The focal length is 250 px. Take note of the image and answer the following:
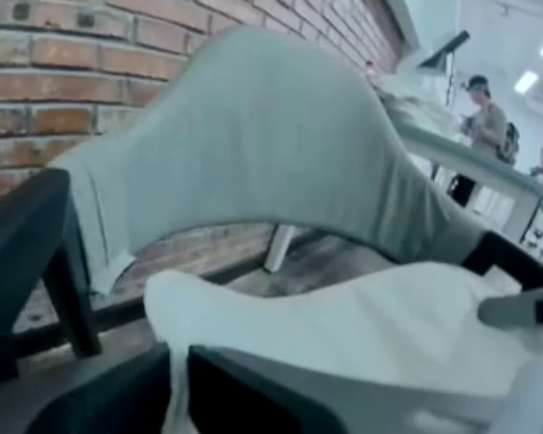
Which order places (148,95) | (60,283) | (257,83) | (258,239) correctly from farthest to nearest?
(258,239) > (148,95) > (257,83) > (60,283)

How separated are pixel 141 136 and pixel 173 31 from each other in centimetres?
41.2

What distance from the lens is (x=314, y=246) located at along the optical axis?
1635 mm

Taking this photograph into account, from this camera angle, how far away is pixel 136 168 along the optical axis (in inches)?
6.89

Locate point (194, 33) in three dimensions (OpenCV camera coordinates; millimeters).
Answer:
(-136, -401, 470)

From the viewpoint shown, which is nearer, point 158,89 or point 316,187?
point 316,187

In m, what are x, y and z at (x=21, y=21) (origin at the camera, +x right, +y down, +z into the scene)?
(-0.337, -0.314, 0.202)

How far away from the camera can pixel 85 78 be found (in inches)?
12.98

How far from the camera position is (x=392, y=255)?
16.31 inches

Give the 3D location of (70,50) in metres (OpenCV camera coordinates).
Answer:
(-0.302, -0.289, 0.287)

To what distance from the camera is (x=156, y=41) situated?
16.16 inches

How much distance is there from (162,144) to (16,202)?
15.0 centimetres

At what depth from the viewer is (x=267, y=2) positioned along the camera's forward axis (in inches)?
23.59

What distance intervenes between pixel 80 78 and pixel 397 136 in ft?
1.723

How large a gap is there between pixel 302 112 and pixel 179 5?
14.24 inches

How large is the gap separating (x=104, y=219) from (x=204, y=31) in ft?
1.770

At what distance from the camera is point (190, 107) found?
23.8 cm

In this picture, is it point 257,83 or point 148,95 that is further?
point 148,95

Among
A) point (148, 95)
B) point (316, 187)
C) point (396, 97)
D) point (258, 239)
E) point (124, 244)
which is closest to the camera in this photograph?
point (124, 244)

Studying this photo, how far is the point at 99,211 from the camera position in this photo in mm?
137

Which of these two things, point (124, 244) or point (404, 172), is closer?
point (124, 244)

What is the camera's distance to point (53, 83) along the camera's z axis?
0.941ft

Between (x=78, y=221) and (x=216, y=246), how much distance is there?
30.35 inches
